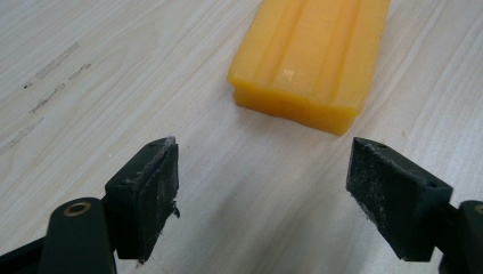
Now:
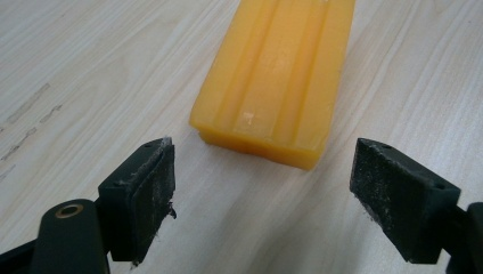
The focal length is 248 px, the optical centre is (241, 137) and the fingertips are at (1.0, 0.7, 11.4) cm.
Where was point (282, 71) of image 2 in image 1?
[322, 33]
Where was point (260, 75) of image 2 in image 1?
[299, 37]
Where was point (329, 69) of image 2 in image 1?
[370, 33]
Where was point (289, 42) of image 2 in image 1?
[329, 7]
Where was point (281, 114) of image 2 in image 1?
[322, 73]
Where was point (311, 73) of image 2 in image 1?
[351, 36]
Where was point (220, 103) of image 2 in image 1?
[259, 60]
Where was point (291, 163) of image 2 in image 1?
[323, 127]
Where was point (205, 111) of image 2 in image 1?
[244, 67]
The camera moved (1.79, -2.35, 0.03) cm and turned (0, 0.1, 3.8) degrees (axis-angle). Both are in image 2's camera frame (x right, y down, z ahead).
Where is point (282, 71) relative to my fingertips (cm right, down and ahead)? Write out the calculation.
Same point in image 1: (322, 33)
Lens distortion: small
Corrected for the turn = (322, 33) rotated by (0, -0.1, -3.8) degrees = (314, 28)
Shift in y = 28 - 71 = -43 px
Pixels from centre = 28 - 137 = -109 px
Depth = (focal length * move down - pixels from centre * move ahead) / shift = (248 * (-2.35) - (-109) * 0.03) / (-43) = (-582.8 - (-3.27)) / (-43) = -579.53 / (-43) = 13.5 cm
Right of the camera = (x - centre x) * depth / focal length = (282 - 241) * 13.5 / 248 = 2.2 cm
Down from the camera = (y - centre y) * depth / focal length = (71 - 137) * 13.5 / 248 = -3.6 cm
From the fingertips = (right, down, depth) - fingertips = (2.2, -3.6, 13.5) - (1.0, 0.7, 11.4) = (1.2, -4.3, 2.1) cm
Between the fingers? no
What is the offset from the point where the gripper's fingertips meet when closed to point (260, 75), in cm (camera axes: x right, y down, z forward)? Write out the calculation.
Same point in image 1: (299, 37)
Lens distortion: small
Corrected for the turn = (299, 37) rotated by (0, -0.1, -3.8) degrees = (292, 33)
Shift in y = 33 - 75 = -42 px
Pixels from centre = 33 - 137 = -104 px
Depth = (focal length * move down - pixels from centre * move ahead) / shift = (248 * (-2.35) - (-104) * 0.03) / (-42) = (-582.8 - (-3.12)) / (-42) = -579.68 / (-42) = 13.8 cm
Right of the camera = (x - centre x) * depth / focal length = (260 - 241) * 13.8 / 248 = 1.1 cm
Down from the camera = (y - centre y) * depth / focal length = (75 - 137) * 13.8 / 248 = -3.5 cm
From the fingertips = (right, down, depth) - fingertips = (1.1, -3.5, 13.8) - (1.0, 0.7, 11.4) = (0.1, -4.2, 2.4) cm
Between the fingers? no
